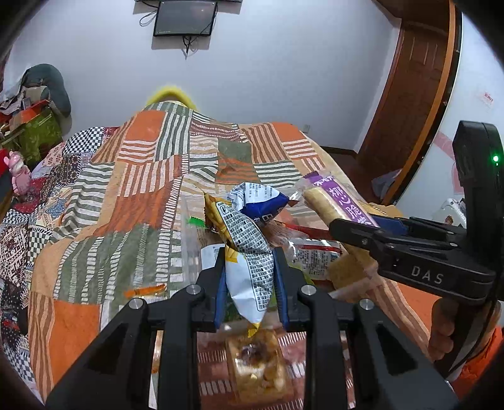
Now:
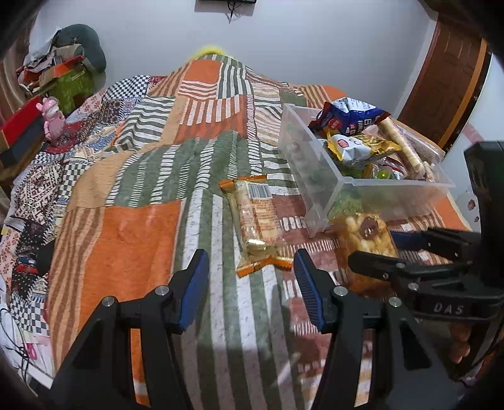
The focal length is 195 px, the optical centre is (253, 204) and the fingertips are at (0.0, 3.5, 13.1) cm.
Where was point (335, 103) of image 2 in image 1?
[231, 195]
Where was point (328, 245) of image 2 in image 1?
[221, 355]
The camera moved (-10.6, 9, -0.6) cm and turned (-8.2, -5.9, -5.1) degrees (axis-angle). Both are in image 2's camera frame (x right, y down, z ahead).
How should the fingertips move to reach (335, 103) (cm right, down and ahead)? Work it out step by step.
In image 1: (231, 195)
Lens distortion: too large to triangulate
Depth by eye ≈ 20.7 cm
Right of the camera ≈ 10.5 cm
Down from the camera ≈ -12.8 cm
From the fingertips = (right, down, depth) - fingertips = (10.5, -12.8, 20.7) - (0.0, 3.5, 13.1) = (10.5, -16.3, 7.6) cm
Would the fingertips close on that exact spot? no
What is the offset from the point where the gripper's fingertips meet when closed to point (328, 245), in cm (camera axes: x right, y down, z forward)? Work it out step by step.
In image 1: (221, 355)
Lens distortion: too large to triangulate
Depth by eye ≈ 18.5 cm
Right of the camera ≈ 7.7 cm
Down from the camera ≈ 4.2 cm
From the fingertips = (right, down, depth) - fingertips = (7.7, 4.2, 18.5) - (0.0, 3.5, 13.1) = (7.7, 0.7, 5.4) cm
Would the fingertips close on that exact spot? no
